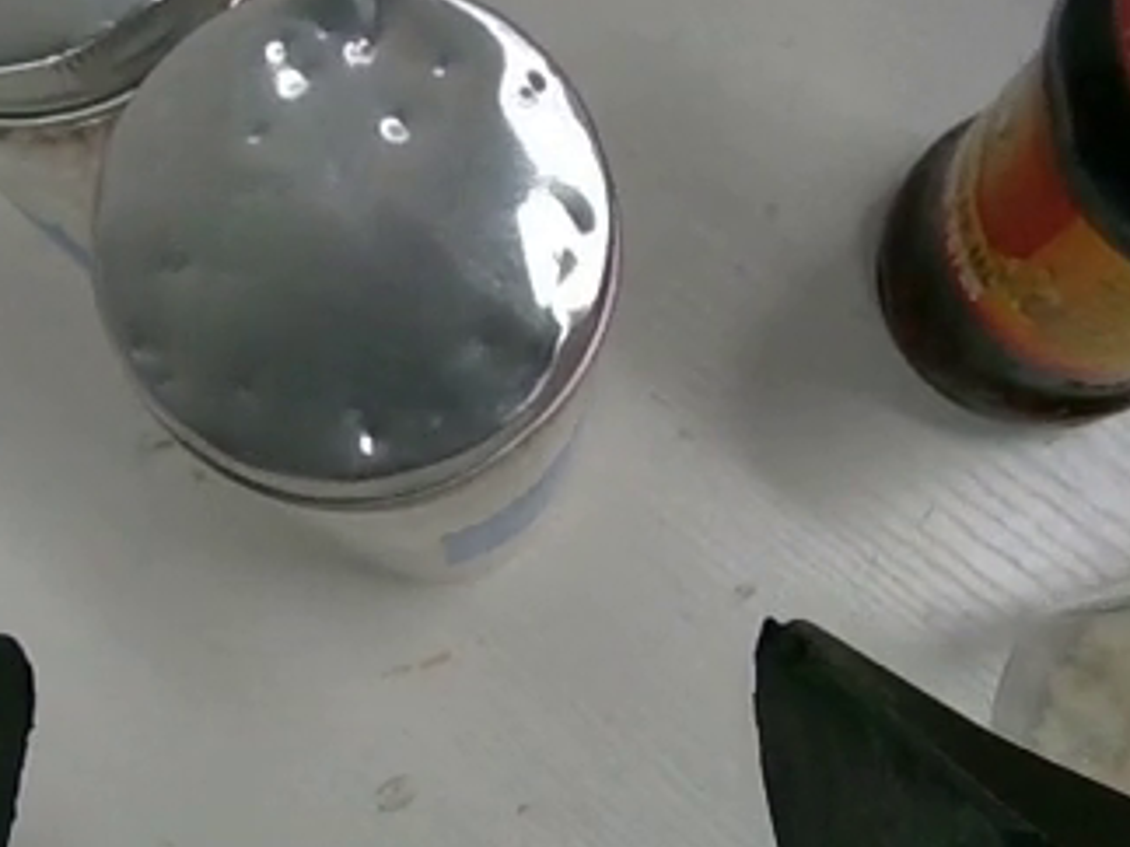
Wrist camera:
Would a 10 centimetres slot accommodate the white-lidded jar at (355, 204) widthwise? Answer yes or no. yes
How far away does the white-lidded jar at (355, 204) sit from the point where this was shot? Around 14.6 centimetres.
